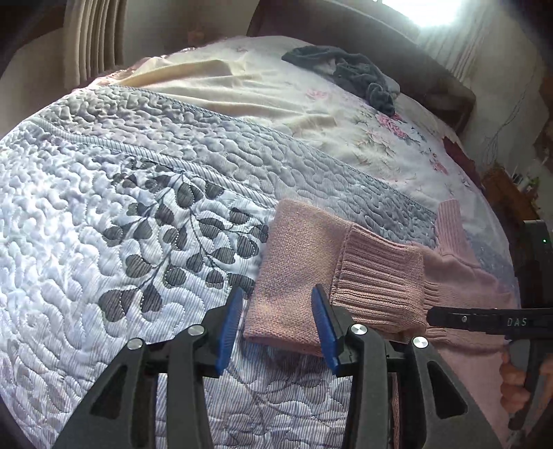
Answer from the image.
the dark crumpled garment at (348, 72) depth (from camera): 70 centimeters
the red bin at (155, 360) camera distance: not in view
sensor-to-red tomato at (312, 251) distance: not visible
